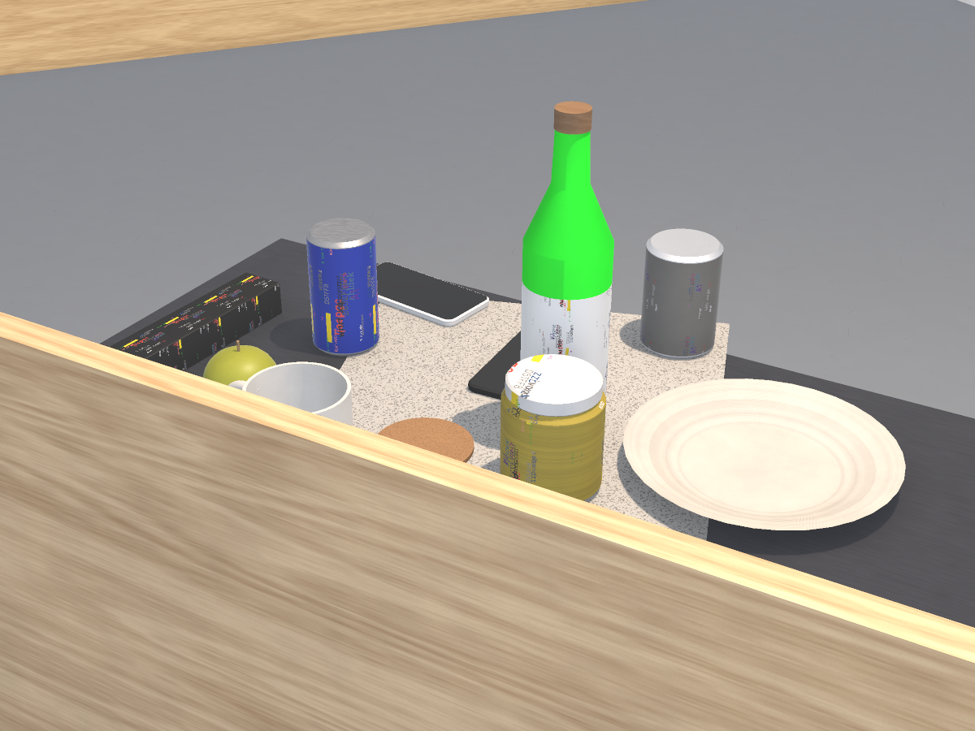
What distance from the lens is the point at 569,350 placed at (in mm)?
1155

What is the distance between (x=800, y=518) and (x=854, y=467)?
0.329ft

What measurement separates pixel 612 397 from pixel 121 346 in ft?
1.519

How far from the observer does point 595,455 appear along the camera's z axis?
3.683ft

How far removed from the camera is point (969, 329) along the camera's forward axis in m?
2.799

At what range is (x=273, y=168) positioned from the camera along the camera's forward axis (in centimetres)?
355.0

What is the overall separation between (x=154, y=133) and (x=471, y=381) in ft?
8.885

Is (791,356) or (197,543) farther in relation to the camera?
(791,356)

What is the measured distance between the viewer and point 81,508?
0.749 meters

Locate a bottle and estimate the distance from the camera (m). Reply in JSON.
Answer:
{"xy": [568, 254], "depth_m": 1.114}

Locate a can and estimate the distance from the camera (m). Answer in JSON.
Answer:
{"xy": [681, 293], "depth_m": 1.315}

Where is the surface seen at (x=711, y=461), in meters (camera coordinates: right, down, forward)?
(0.193, 0.083, 1.188)

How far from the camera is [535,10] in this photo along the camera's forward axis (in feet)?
15.888

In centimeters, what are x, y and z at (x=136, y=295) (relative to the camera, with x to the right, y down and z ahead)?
(-74.0, -14.8, 291.5)

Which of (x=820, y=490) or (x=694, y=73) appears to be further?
(x=694, y=73)

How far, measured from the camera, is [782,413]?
1.248 metres

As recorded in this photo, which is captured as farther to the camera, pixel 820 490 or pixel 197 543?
pixel 820 490

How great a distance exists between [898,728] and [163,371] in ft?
1.249

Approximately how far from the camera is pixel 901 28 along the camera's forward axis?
4.701m
